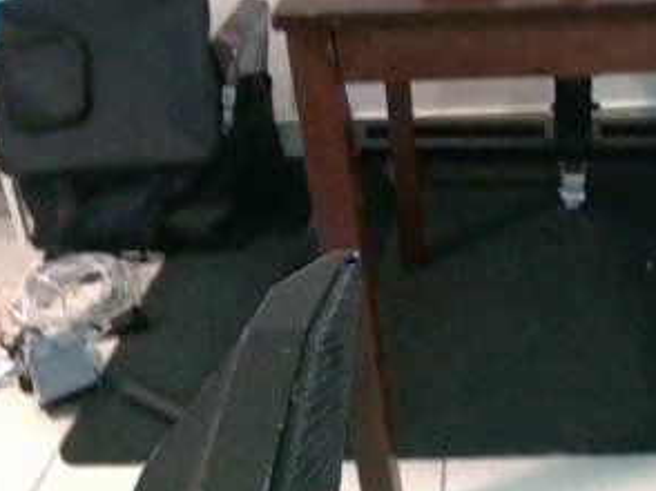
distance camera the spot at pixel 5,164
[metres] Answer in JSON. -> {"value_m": 1.56}
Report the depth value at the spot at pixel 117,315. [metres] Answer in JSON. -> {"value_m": 1.45}
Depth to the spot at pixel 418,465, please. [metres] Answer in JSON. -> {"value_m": 1.13}
